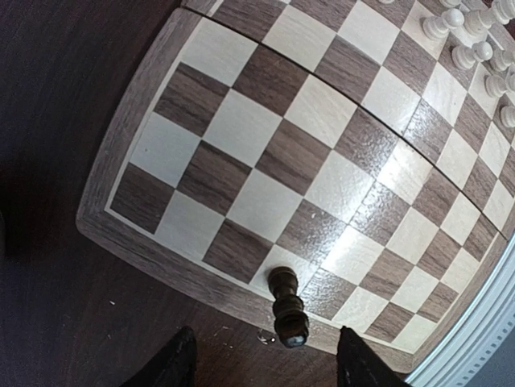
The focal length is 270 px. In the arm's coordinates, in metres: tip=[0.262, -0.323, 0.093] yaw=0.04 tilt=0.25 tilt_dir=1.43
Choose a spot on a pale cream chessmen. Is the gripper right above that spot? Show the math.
Pale cream chessmen: pixel (437, 27)
Spot straight below the gripper: (262, 275)
Error right in the picture ~ 0.102 m
Error up in the picture ~ 0.149 m
Picture right, in the arm's axes = (cos(yaw), sin(yaw)) = (cos(0.04), sin(0.04)) = (0.999, 0.040)
Picture up, in the arm's axes = (-sin(yaw), cos(yaw)) = (-0.040, 0.999)
Move = error right * picture right + error up * picture up = 0.102 * (0.999, 0.040) + 0.149 * (-0.040, 0.999) = (0.096, 0.153) m
Goal = tip + move = (0.262, -0.323) + (0.096, 0.153) = (0.358, -0.170) m
Length of the move = sqrt(0.096**2 + 0.153**2) = 0.181 m
Lined up (within 0.02 m)? 0.181 >= 0.02, so no
